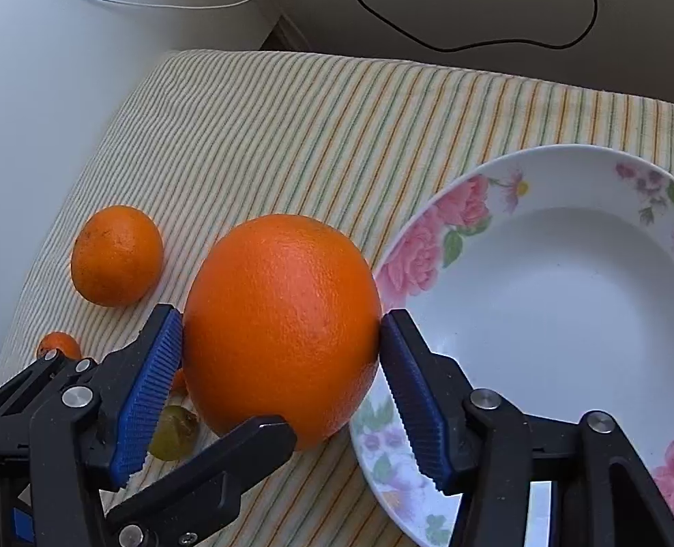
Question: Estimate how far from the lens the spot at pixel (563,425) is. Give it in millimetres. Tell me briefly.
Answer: 79 millimetres, roughly.

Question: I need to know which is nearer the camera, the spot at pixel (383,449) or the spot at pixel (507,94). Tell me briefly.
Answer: Looks like the spot at pixel (383,449).

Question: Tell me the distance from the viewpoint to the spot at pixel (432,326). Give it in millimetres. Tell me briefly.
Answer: Close to 180 millimetres.

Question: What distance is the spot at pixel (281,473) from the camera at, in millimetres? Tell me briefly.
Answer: 197 millimetres, roughly.

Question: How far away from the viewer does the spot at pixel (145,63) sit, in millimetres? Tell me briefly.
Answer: Close to 390 millimetres.

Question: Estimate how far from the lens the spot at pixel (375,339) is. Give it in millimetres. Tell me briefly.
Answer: It's 124 millimetres away.

